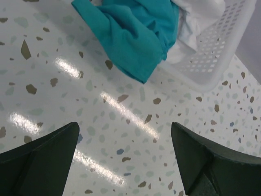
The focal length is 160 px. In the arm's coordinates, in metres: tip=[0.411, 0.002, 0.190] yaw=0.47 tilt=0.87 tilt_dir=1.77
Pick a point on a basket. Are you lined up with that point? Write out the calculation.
Basket: pixel (220, 53)
Going straight down, the gripper lands at: (101, 110)
Error right in the picture ≈ 0.201 m
Error up in the picture ≈ 0.105 m
Picture right, in the arm's axes = (cos(yaw), sin(yaw)) = (cos(0.47), sin(0.47)) = (0.892, 0.453)
Picture up, in the arm's axes = (-sin(yaw), cos(yaw)) = (-0.453, 0.892)
Move = error right · picture right + error up · picture up = 0.201 · (0.892, 0.453) + 0.105 · (-0.453, 0.892) = (0.132, 0.185) m
New position = tip + move = (0.411, 0.002) + (0.132, 0.185) = (0.543, 0.187) m
Distance to move = √(0.132² + 0.185²) = 0.227 m
Lined up (within 0.02 m)? 0.227 ≥ 0.02, so no
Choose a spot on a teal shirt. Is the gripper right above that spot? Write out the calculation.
Teal shirt: pixel (130, 33)
Going straight down, the gripper lands at: (101, 110)
Error right in the picture ≈ 0.022 m
Error up in the picture ≈ 0.108 m
Picture right, in the arm's axes = (cos(yaw), sin(yaw)) = (cos(0.47), sin(0.47)) = (0.892, 0.453)
Picture up, in the arm's axes = (-sin(yaw), cos(yaw)) = (-0.453, 0.892)
Move = error right · picture right + error up · picture up = 0.022 · (0.892, 0.453) + 0.108 · (-0.453, 0.892) = (-0.029, 0.106) m
New position = tip + move = (0.411, 0.002) + (-0.029, 0.106) = (0.382, 0.108) m
Distance to move = √((-0.029)² + 0.106²) = 0.110 m
Lined up (within 0.02 m)? 0.110 ≥ 0.02, so no
